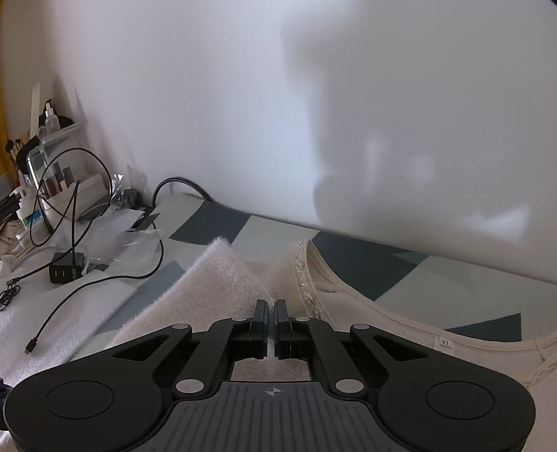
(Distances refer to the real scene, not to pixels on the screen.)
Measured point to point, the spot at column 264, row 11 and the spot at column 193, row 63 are 10.6 centimeters apart.
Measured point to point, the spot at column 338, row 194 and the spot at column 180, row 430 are 22.1 centimeters apart.
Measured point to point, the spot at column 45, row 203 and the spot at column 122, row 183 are 25.5 centimeters apart.
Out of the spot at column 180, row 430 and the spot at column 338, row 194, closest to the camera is the spot at column 180, row 430.
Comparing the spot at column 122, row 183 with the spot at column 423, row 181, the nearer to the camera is the spot at column 423, row 181.
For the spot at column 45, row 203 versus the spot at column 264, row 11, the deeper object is the spot at column 45, row 203.
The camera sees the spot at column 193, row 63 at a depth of 24.6 centimeters.
